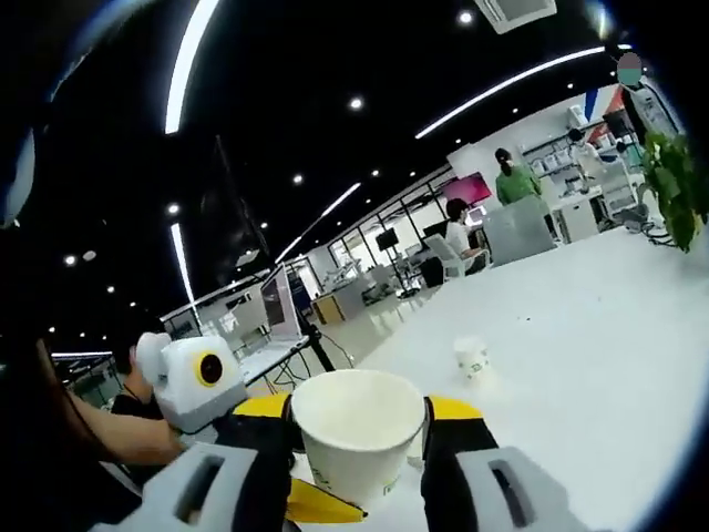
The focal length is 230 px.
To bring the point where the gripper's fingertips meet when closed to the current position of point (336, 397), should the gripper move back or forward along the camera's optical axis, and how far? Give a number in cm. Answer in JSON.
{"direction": "back", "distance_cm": 3.6}

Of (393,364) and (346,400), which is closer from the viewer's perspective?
(346,400)

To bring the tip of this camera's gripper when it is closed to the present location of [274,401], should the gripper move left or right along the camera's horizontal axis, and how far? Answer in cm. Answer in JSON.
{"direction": "left", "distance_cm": 4.8}

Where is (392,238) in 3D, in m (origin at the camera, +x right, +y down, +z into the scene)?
(0.739, -0.924, 4.549)

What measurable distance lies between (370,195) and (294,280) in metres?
2.694

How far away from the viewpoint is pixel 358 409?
85 millimetres

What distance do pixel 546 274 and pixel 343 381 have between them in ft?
2.719

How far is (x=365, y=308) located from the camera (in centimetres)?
533.1

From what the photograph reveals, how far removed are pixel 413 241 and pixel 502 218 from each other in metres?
4.097

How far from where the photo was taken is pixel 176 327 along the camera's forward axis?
13.804 feet

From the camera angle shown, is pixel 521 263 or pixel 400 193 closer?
pixel 521 263

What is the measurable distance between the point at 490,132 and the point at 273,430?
5.690 m

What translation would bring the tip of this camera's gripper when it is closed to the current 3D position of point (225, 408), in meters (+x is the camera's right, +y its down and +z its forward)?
(-0.116, 0.044, 0.021)

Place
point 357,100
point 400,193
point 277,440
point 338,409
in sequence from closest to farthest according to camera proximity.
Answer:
1. point 277,440
2. point 338,409
3. point 357,100
4. point 400,193

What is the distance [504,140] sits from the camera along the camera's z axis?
3364mm

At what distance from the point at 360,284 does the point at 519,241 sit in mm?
4191

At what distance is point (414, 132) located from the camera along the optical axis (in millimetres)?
3241

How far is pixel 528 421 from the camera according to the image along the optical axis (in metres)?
0.213

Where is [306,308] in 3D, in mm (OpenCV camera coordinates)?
(-1162, 551, 5433)

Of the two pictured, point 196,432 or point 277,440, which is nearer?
point 277,440

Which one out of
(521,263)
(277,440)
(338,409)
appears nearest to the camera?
(277,440)

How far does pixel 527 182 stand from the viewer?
63.29 inches

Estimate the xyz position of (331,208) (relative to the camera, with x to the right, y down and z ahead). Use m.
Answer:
(-0.516, -1.665, 4.890)

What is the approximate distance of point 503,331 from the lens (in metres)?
0.472

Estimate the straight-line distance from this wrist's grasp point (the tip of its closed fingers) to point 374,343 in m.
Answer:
2.989

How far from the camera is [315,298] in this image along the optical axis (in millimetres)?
5370

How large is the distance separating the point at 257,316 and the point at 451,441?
5.314 m
